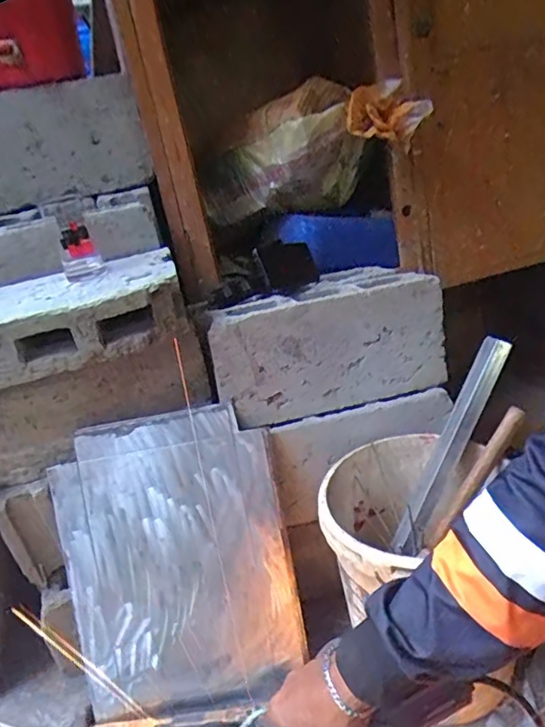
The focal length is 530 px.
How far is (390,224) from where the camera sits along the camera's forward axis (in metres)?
1.179

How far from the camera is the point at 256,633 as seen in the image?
2.859ft

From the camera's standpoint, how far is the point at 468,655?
15.16 inches

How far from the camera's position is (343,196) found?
1.092 metres

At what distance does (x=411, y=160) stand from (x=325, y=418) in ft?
1.754

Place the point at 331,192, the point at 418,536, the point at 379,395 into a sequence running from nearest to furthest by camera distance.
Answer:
the point at 418,536 → the point at 379,395 → the point at 331,192

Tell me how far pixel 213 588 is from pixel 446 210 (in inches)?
33.78

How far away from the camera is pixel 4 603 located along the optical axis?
3.001 ft

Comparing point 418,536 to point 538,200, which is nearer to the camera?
point 418,536

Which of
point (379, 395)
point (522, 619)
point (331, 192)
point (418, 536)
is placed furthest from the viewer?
point (331, 192)

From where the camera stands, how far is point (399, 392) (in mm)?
930

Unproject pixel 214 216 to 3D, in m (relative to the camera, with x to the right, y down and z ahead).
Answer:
(-0.115, -0.290, 1.056)

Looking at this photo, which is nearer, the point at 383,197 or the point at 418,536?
the point at 418,536

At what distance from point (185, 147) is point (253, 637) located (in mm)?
864

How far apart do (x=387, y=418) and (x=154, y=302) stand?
44.1cm

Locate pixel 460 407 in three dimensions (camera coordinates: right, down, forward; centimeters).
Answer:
(29.1, 6.9, 82.9)

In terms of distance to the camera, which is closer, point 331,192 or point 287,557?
point 287,557

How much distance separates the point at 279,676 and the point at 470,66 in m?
1.174

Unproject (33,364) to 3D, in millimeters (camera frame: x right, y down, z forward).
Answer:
(-340, 1, 761)

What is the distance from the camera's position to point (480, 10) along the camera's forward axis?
1.006 meters

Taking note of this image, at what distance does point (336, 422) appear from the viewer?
2.994 ft

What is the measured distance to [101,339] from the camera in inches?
30.13

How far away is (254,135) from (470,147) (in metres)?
0.435
